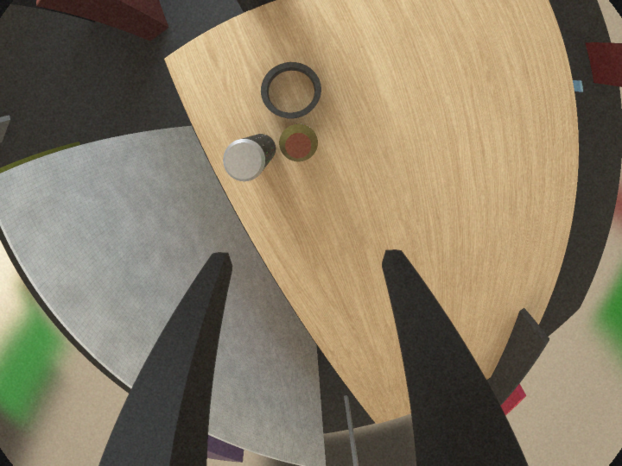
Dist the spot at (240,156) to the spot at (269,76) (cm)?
16
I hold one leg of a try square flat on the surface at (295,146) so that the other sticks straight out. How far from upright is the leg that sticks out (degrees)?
0
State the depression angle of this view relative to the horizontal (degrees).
63
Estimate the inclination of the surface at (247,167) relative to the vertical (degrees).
90
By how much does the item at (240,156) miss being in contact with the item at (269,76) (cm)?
4
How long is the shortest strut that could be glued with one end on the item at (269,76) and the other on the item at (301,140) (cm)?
1
